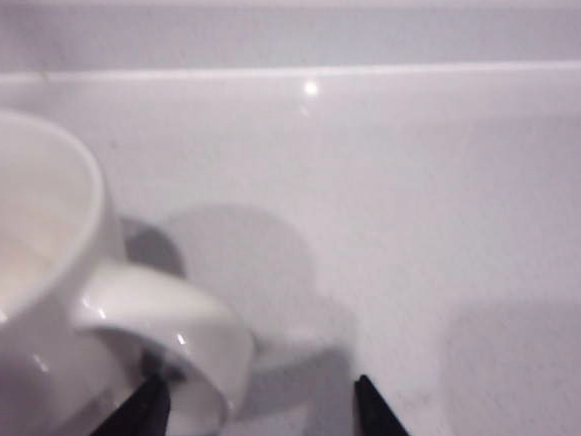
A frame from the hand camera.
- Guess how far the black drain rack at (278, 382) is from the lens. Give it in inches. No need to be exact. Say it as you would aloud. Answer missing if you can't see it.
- missing
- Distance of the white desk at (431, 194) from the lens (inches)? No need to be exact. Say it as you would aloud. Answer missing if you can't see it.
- ten inches
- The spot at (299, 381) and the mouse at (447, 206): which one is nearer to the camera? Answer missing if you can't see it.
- missing
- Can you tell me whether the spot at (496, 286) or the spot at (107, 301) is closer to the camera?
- the spot at (107, 301)
